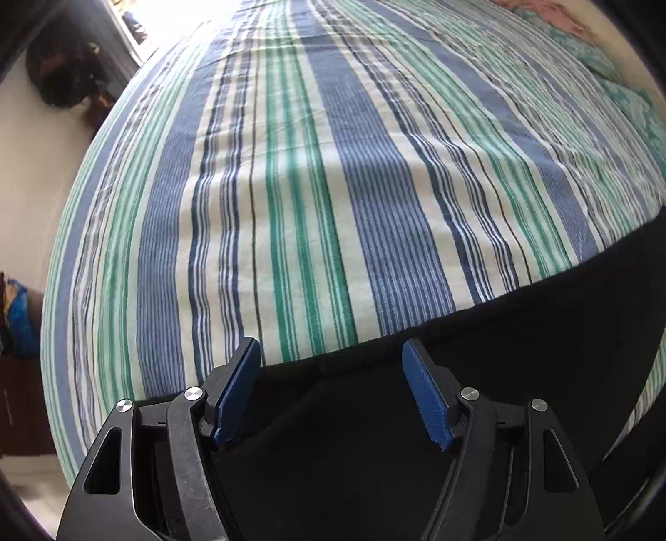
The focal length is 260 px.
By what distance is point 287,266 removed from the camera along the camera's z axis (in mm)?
172

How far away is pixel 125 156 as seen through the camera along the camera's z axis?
0.250m

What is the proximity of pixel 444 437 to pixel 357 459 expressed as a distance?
2.91 inches

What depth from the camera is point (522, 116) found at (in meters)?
0.216

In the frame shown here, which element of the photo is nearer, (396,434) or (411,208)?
(396,434)

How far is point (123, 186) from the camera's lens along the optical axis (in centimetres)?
22.7

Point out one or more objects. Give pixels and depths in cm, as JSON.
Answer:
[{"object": "pants", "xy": [478, 374], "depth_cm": 11.9}]

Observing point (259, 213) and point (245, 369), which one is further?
point (259, 213)

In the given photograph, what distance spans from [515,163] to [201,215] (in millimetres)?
298

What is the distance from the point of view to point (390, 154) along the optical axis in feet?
0.637

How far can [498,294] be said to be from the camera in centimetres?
15.0

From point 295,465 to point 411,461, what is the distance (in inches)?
2.48

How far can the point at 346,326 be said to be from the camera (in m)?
0.156

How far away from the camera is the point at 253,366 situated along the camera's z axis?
98 millimetres

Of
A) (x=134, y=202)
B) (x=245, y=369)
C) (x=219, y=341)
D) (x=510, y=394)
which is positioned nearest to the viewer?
(x=245, y=369)

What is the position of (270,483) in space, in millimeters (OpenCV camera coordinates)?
(-34, 119, 108)

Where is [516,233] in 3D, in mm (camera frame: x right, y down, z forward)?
(148, -33, 163)

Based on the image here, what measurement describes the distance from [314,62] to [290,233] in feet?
0.924
